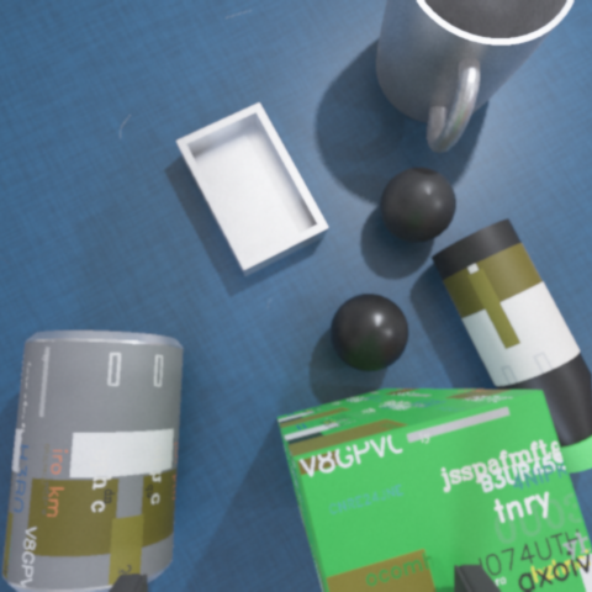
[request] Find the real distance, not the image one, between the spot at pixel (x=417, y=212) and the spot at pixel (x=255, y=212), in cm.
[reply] 9.5
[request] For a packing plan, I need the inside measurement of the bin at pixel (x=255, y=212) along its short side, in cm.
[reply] 4.5
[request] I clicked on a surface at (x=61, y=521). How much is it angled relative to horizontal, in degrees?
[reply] 4
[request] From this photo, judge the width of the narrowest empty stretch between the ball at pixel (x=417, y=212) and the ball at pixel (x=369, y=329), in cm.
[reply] 3.6
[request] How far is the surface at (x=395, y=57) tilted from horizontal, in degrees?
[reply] 86
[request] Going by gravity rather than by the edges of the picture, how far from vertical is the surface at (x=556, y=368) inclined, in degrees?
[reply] 86
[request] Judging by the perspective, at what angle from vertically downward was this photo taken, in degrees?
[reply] 10
